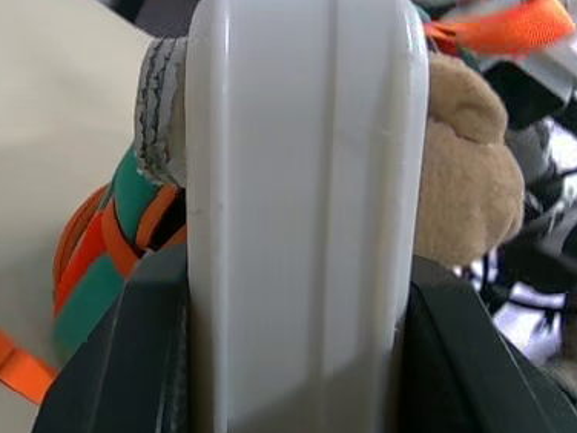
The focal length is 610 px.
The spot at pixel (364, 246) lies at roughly 2.7 in from the camera.
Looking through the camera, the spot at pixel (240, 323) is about 2.7 in away.
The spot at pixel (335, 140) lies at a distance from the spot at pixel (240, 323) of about 0.9 in.
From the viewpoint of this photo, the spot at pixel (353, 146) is 2.7 in away.
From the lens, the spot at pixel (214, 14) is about 2.8 in away.
